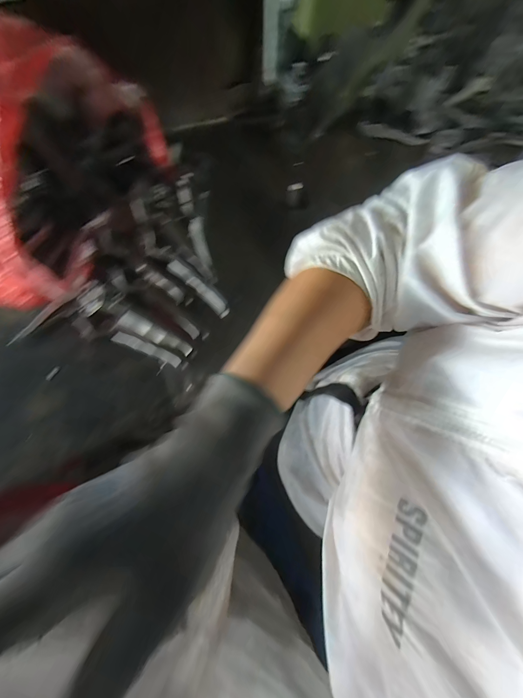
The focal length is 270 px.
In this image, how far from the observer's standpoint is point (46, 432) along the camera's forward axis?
1.193 feet

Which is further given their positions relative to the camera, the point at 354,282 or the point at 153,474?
the point at 354,282

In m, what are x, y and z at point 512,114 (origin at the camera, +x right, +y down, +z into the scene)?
(0.470, -0.438, 0.510)

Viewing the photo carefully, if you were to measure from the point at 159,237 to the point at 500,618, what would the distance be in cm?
48.6

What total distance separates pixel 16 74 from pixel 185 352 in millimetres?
310

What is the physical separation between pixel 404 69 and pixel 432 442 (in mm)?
598

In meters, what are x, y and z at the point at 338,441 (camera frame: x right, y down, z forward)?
(0.093, 0.111, 0.326)

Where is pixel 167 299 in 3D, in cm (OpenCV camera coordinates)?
(-14.2, -7.4, 41.0)

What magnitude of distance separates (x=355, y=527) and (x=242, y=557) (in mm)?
697

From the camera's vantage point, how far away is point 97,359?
41.0cm

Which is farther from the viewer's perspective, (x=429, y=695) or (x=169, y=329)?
(x=169, y=329)

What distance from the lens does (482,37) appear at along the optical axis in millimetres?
496

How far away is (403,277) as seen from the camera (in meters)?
0.194

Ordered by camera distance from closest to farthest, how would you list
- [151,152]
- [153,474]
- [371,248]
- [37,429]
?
[153,474] < [371,248] < [37,429] < [151,152]

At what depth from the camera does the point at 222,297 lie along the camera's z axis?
1.396ft

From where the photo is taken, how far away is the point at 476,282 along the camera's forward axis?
0.175 m

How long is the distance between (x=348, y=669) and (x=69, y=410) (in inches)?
15.69

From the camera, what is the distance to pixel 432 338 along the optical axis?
0.700 ft

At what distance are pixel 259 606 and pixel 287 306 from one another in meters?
0.665

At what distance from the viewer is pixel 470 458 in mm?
154

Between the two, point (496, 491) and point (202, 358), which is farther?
point (202, 358)

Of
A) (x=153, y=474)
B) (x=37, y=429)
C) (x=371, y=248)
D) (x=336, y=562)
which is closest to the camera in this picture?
(x=153, y=474)

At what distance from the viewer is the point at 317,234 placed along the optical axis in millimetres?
198
